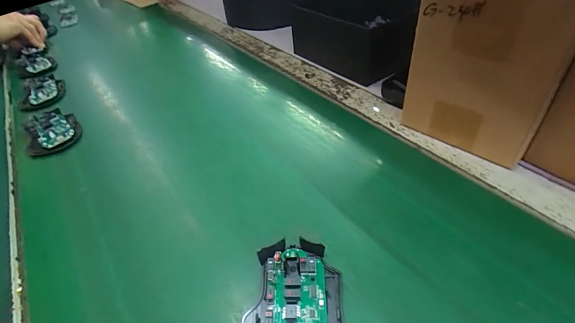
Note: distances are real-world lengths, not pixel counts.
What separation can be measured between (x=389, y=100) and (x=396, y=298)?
0.279m

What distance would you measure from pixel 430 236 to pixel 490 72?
17.1 cm

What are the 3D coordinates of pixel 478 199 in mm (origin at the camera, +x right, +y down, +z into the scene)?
(184, 37, 305)

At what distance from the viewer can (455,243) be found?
28.0cm

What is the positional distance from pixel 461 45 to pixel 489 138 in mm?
102

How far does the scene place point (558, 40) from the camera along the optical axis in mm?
259

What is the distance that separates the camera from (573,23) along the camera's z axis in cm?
24.7

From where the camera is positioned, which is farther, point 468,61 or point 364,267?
point 468,61

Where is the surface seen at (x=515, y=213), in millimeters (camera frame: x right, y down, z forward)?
(208, 48, 289)

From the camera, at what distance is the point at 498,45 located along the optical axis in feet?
0.972

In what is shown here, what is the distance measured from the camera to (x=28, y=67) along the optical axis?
77.1cm

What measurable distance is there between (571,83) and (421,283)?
22.2 cm

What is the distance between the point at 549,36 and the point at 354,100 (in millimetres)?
233

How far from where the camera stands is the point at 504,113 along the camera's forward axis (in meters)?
0.313

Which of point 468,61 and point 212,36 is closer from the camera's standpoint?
point 468,61

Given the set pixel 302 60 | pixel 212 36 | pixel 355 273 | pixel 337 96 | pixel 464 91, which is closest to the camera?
pixel 355 273

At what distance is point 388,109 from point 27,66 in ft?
2.828

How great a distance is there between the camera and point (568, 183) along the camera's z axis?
1.012ft

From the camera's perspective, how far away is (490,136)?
33.0 cm

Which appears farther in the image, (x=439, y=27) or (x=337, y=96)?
(x=337, y=96)

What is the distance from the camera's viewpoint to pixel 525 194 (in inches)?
12.03

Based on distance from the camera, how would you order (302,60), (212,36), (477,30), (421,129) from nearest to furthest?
(477,30) < (421,129) < (302,60) < (212,36)

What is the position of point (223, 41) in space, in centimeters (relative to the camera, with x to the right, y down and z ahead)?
(-15.7, -29.1, 76.8)
